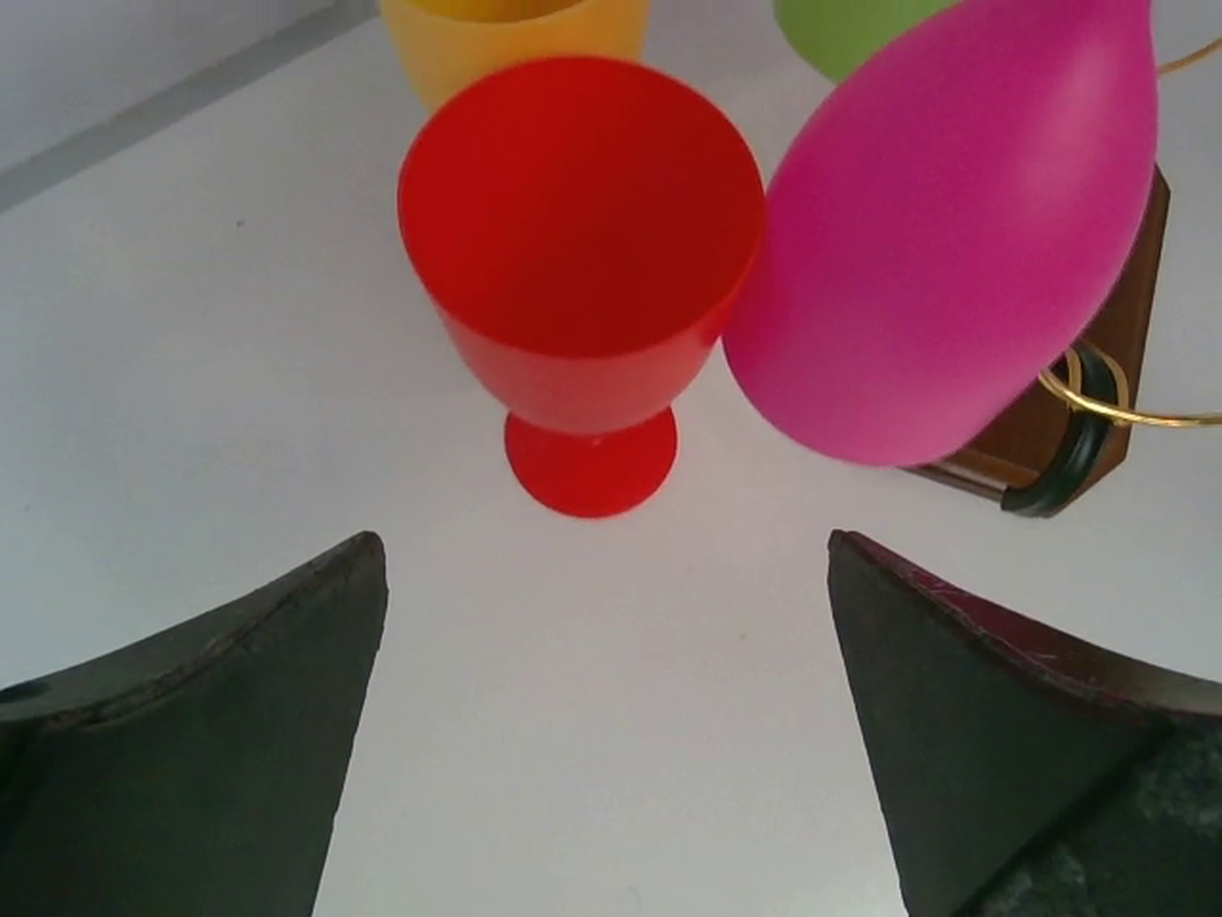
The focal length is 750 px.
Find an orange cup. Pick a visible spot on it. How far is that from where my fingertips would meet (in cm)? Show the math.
Where the fingertips would meet: pixel (605, 552), depth ≈ 14.9 cm
Orange cup: pixel (451, 42), depth ≈ 19.0 cm
Ahead = object depth − fingertip depth = 19.0 − 14.9 = 4.1 cm
Right of the fingertips ≈ -4.0 cm
Down from the fingertips ≈ -12.6 cm
Total distance = √(ahead² + right² + down²) = √(4.1² + (-4.0)² + (-12.6)²) = 13.8 cm
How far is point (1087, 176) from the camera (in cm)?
12.6
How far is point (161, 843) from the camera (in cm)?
7.5
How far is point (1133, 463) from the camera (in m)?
0.330
